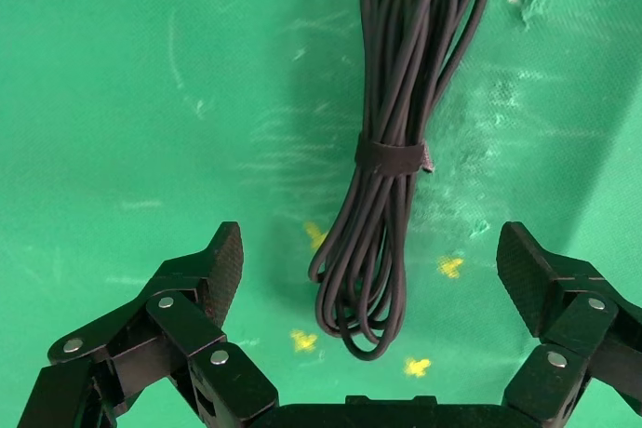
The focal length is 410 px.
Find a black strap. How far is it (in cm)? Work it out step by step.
Location: (386, 160)
Edges: (355, 153), (422, 163)
Apparent size = sqrt((422 - 355)^2 + (163 - 153)^2) = 68 px
Real size ≈ 2.6 cm
Depth = focal length * real size / apparent size = 410 * 2.6 / 68 = 15.7 cm
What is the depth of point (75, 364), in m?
0.084
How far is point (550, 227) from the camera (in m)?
0.184
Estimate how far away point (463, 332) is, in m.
0.206
